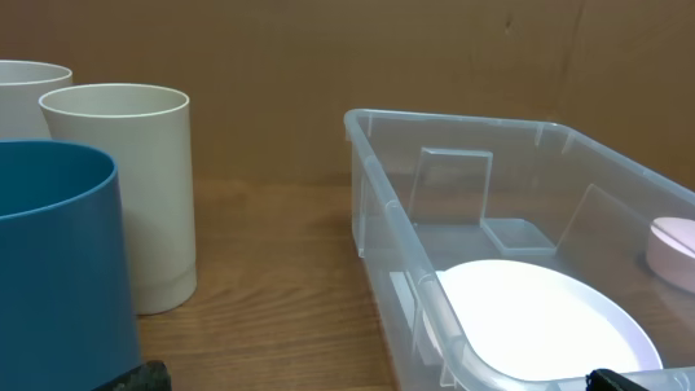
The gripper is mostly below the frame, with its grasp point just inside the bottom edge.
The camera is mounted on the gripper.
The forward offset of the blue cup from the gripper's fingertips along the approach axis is 3.2 inches.
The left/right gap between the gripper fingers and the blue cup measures 5.9 inches to the left.
